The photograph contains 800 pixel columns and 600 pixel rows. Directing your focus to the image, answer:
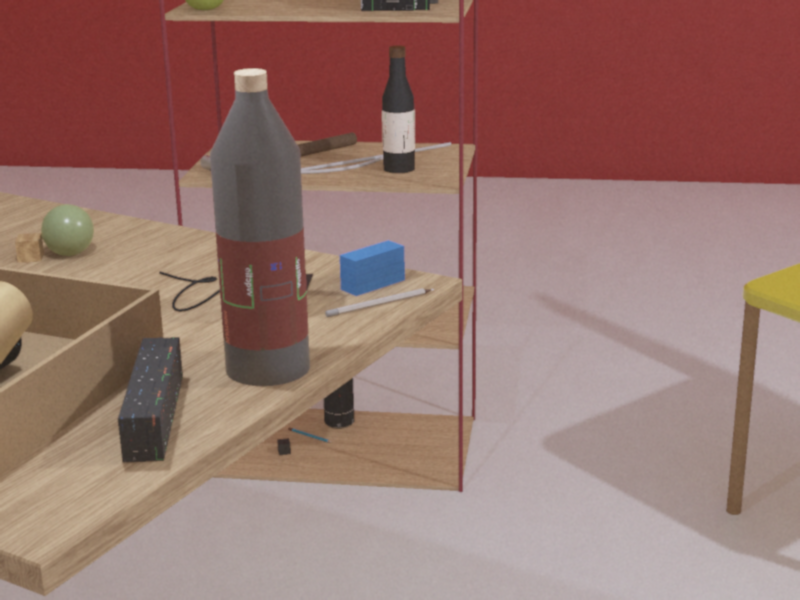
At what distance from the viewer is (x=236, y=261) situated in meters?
1.26

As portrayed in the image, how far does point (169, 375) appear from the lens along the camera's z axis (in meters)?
1.23

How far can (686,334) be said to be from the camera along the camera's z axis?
3246 millimetres

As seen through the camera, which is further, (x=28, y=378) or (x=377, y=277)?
(x=377, y=277)

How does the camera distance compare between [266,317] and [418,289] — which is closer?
[266,317]

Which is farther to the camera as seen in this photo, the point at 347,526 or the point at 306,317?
the point at 347,526

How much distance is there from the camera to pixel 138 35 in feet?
14.86

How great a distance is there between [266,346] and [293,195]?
0.16 m

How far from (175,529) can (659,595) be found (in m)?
0.90

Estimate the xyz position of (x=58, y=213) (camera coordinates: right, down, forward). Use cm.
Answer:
(-43.5, -11.0, 164.8)

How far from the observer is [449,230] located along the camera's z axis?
4022 mm

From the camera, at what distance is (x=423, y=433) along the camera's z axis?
108.67 inches

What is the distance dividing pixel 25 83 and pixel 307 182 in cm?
262.6

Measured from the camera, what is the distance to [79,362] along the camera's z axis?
4.068 feet

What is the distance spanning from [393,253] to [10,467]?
0.56m

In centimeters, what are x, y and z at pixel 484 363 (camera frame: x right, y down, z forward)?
(20.3, 15.3, 310.5)

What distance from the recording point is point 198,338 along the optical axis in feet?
4.67
